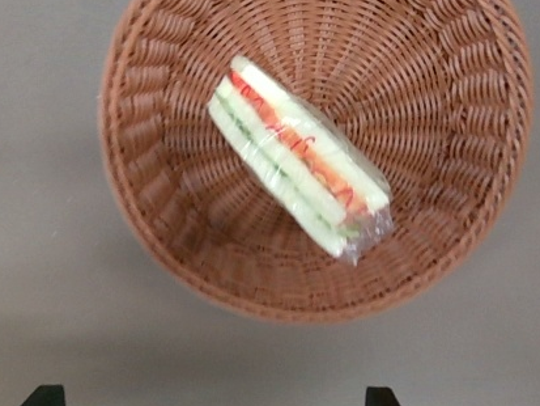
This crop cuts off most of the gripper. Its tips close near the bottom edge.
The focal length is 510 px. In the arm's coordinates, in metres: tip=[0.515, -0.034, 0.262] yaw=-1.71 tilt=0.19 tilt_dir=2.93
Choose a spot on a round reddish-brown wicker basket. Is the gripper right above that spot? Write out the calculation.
Round reddish-brown wicker basket: pixel (451, 237)
Where the gripper would land: (243, 185)
Offset right in the image ~ 0.157 m
Offset up in the image ~ -0.034 m
Image right, in the arm's axes = (cos(yaw), sin(yaw)) = (cos(-1.71), sin(-1.71)) = (-0.139, -0.990)
Image up, in the arm's axes = (-sin(yaw), cos(yaw)) = (0.990, -0.139)
Move = offset right * image right + offset up * image up = 0.157 * (-0.139, -0.990) + (-0.034) * (0.990, -0.139) = (-0.055, -0.151) m
Target = tip + move = (0.515, -0.034) + (-0.055, -0.151) = (0.460, -0.185) m
Length of the move = sqrt((-0.055)**2 + (-0.151)**2) = 0.161 m
Lined up (within 0.02 m)? 0.161 >= 0.02, so no
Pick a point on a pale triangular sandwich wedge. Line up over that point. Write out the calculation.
Pale triangular sandwich wedge: pixel (300, 163)
Where the gripper would land: (243, 185)
Offset right in the image ~ 0.037 m
Offset up in the image ~ 0.036 m
Image right, in the arm's axes = (cos(yaw), sin(yaw)) = (cos(-1.71), sin(-1.71)) = (-0.139, -0.990)
Image up, in the arm's axes = (-sin(yaw), cos(yaw)) = (0.990, -0.139)
Move = offset right * image right + offset up * image up = 0.037 * (-0.139, -0.990) + 0.036 * (0.990, -0.139) = (0.030, -0.042) m
Target = tip + move = (0.515, -0.034) + (0.030, -0.042) = (0.545, -0.076) m
Length of the move = sqrt(0.030**2 + (-0.042)**2) = 0.052 m
Lined up before the move (within 0.02 m)? 0.052 >= 0.02, so no
